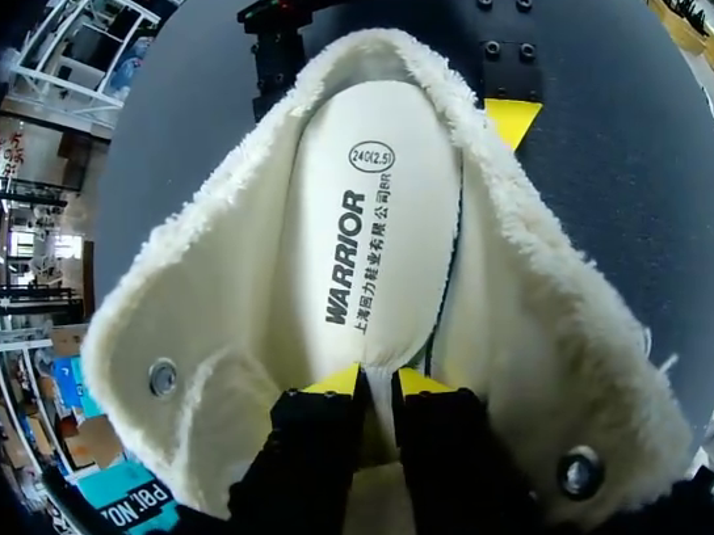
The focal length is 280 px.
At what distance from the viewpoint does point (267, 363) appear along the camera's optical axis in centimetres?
9.9

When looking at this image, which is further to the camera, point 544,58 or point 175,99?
point 175,99

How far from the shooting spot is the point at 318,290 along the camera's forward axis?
10.2 cm

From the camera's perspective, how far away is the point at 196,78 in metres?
0.183

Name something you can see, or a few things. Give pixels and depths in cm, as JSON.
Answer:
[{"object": "shoe", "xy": [219, 314], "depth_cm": 7.2}, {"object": "pale insole", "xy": [377, 222], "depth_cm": 9.5}]

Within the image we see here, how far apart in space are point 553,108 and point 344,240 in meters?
0.115

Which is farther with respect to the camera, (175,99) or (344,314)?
(175,99)

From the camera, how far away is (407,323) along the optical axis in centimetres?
9.8

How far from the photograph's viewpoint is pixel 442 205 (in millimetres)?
87

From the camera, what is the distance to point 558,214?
91 mm

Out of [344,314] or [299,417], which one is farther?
[344,314]

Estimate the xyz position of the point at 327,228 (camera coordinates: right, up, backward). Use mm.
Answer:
(-11, 14, -99)

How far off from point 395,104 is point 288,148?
0.134ft

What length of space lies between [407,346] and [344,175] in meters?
0.067

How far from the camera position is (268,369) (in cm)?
9.9

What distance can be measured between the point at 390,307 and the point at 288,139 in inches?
2.74

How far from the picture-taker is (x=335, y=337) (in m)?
0.104

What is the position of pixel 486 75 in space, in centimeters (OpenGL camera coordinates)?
(3.9, 6.1, -6.4)
